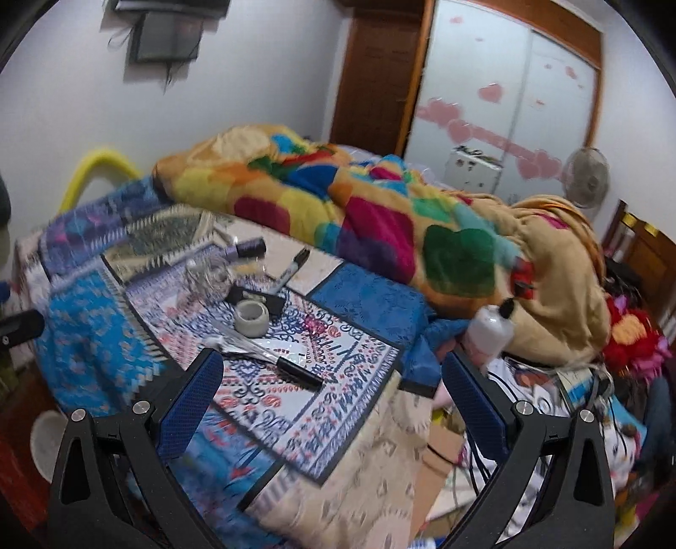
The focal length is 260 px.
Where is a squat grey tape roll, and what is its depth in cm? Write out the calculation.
Location: (252, 318)
Edge pixels: (252, 296), (252, 338)
Size in the image = 338 - 296 = 42 px
Real size ≈ 4.6 cm
Distance from the camera = focal length * real size / size in the image = 260 * 4.6 / 42 = 28.5 cm
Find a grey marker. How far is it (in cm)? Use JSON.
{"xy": [294, 266], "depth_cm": 36.8}
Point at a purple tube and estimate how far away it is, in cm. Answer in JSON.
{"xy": [247, 248], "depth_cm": 35.7}
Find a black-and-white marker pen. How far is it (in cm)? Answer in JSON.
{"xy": [292, 368], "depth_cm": 23.3}
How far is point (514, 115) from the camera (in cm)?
129.8
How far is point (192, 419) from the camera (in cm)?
7.9
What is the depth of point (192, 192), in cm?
53.8
